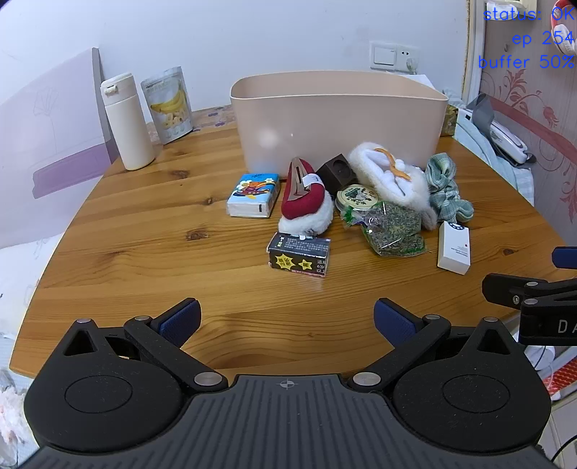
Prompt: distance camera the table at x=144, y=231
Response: 297 millimeters

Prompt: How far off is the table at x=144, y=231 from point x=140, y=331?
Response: 251 millimeters

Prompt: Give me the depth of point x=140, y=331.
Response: 81 millimeters

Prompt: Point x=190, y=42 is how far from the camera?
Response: 551 millimeters

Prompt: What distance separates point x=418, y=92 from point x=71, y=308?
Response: 569 millimeters

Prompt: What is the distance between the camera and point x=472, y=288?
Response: 207 millimeters

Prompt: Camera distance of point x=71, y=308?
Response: 213 millimeters

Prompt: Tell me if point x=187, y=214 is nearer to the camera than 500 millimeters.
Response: yes

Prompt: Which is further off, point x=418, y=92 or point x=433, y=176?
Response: point x=418, y=92

